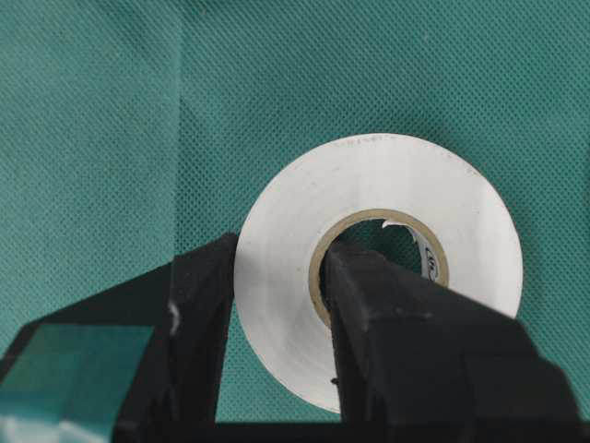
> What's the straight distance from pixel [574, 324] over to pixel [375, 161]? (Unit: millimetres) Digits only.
83
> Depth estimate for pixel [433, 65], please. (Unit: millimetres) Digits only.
169
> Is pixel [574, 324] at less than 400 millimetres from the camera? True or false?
true
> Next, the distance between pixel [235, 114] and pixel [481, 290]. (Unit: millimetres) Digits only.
81
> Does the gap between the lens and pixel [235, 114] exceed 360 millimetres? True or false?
false
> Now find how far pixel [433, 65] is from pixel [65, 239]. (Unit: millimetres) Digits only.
115
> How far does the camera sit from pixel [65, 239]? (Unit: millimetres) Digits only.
170
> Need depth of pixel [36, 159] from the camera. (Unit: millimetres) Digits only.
168
